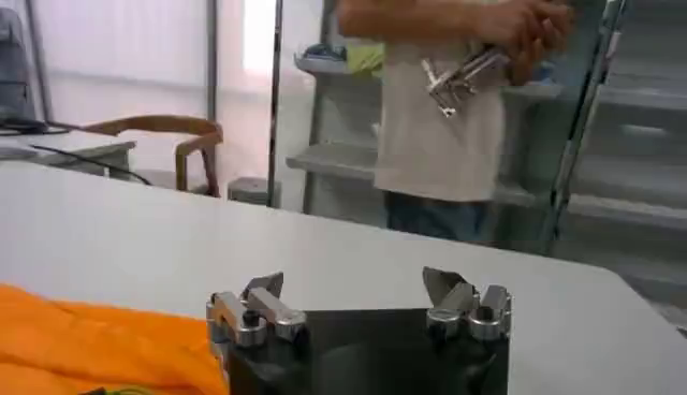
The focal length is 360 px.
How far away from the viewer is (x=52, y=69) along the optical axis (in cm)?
224.6

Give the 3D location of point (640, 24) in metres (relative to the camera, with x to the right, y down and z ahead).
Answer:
(0.849, -0.521, 1.021)

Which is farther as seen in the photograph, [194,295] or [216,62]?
[216,62]

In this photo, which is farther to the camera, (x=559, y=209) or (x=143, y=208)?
(x=559, y=209)

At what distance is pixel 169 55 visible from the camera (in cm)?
202.8

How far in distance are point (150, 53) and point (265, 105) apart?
2.543 feet

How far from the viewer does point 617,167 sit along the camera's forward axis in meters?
1.15

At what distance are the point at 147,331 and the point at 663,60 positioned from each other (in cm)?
142.5

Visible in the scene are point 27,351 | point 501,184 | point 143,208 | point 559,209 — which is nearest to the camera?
point 27,351

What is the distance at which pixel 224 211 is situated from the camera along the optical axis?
2.038 ft

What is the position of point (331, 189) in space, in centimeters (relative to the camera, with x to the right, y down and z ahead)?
(-8.0, -7.1, 172.0)

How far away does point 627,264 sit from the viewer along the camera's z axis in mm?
1255

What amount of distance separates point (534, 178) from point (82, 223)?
51.72 inches

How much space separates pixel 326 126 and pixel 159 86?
3.806 ft

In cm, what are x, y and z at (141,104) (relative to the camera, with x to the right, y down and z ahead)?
(-127.0, -61.2, 216.8)

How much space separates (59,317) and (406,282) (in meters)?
0.37

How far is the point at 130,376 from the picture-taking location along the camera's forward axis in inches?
10.81

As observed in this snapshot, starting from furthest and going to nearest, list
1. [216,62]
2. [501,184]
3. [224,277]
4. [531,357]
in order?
[216,62] > [501,184] > [224,277] > [531,357]

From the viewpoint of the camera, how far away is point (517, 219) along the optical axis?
141.0cm

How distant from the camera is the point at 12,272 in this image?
390 mm

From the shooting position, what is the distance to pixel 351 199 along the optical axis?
5.605 feet

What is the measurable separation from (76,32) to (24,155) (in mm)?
1852

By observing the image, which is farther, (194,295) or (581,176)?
(581,176)
